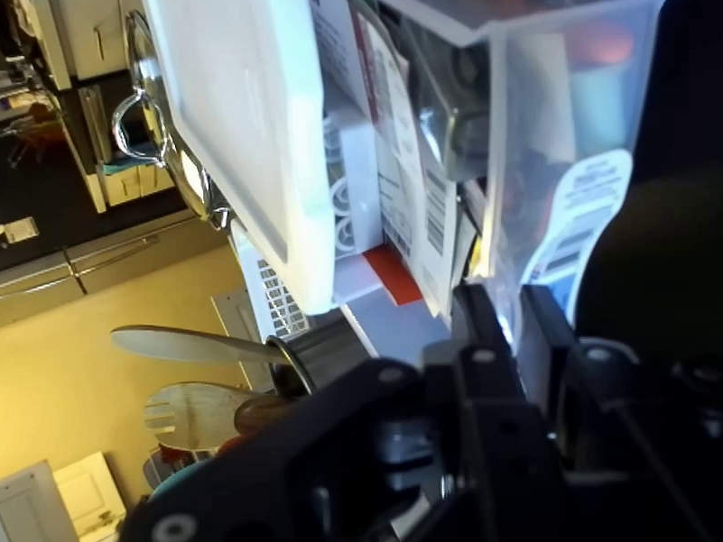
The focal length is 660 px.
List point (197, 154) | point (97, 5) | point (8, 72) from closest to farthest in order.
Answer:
point (197, 154)
point (97, 5)
point (8, 72)

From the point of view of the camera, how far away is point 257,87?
9.61 inches

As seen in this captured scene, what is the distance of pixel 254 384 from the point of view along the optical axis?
1.770ft

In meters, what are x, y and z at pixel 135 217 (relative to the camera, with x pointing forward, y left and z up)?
(3.077, 1.029, 0.243)

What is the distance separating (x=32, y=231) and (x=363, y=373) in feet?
10.461

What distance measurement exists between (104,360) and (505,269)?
11.408ft

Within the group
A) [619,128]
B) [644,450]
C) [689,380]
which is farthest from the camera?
[619,128]

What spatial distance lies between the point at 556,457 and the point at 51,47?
2054mm

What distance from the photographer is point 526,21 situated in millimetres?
140

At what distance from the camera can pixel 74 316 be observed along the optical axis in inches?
132.68

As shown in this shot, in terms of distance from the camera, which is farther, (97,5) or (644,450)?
(97,5)

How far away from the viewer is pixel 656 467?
8.8cm

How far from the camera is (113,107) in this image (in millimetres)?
2214

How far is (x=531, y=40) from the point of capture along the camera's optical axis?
144 mm

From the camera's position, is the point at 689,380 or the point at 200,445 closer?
the point at 689,380

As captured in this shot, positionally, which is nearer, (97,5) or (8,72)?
(97,5)

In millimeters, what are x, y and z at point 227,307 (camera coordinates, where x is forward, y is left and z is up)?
(2721, 542, -147)

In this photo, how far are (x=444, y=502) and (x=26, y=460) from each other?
3.591 meters

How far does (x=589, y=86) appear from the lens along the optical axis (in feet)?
0.501

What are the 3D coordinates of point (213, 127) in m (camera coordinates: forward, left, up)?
(0.330, 0.073, 0.071)

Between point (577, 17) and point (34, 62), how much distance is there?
2388mm

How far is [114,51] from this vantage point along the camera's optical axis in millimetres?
1966

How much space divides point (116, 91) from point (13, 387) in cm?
181.1
